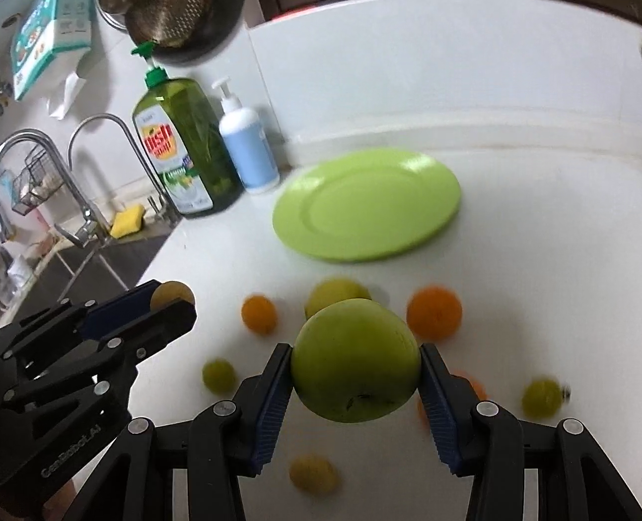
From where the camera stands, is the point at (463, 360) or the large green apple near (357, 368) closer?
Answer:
large green apple near (357, 368)
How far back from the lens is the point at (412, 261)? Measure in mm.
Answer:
280
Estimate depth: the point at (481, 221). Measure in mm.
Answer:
291
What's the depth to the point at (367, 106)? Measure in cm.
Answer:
42.0
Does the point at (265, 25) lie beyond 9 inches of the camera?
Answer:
yes
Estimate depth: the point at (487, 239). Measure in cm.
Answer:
27.1
